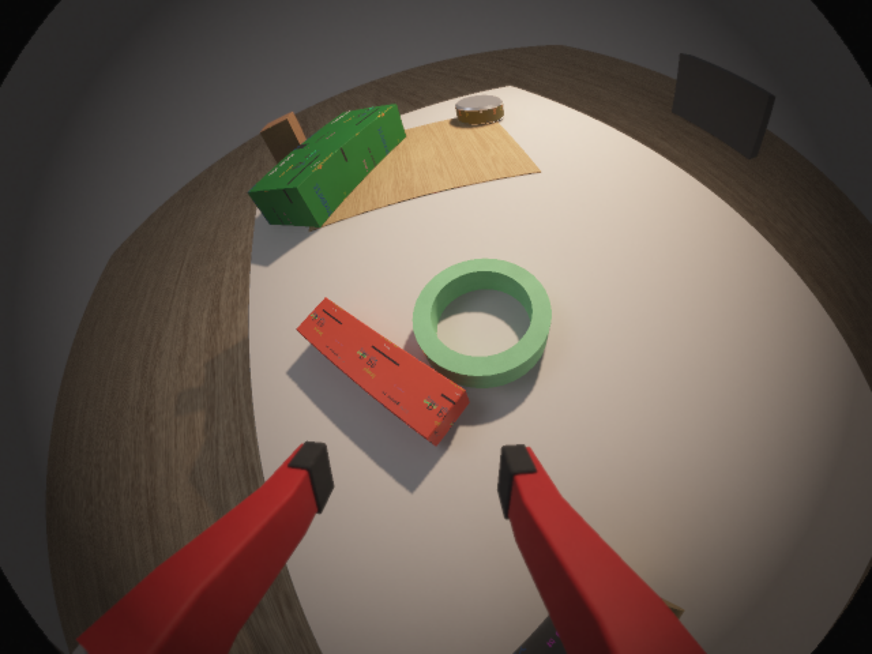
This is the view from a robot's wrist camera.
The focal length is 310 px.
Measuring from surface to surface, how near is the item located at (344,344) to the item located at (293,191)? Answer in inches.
Approximately 6 inches.

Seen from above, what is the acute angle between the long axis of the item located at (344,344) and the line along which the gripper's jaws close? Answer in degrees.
Approximately 38 deg.

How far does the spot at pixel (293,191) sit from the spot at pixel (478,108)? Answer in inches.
Approximately 13 inches.

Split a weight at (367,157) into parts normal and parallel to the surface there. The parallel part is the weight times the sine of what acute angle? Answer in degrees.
Approximately 90 deg.

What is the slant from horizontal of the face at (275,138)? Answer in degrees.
Approximately 90 deg.

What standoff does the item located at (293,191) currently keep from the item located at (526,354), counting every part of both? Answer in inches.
Approximately 8 inches.

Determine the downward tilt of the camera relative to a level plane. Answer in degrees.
Approximately 56 deg.

